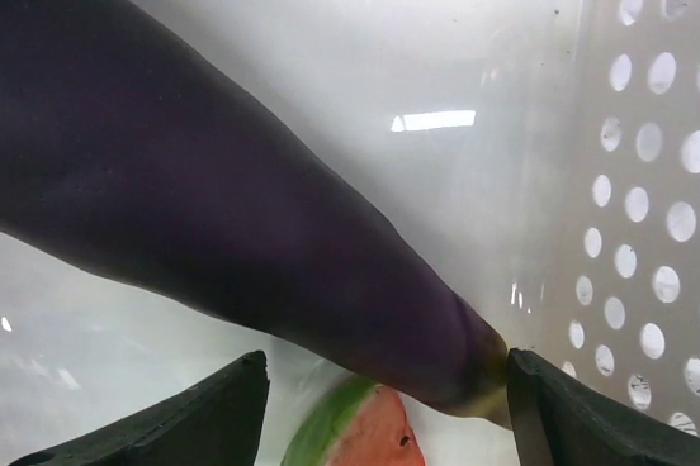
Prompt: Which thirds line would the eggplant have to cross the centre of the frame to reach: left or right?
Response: Right

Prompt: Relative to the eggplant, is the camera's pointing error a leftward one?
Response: No

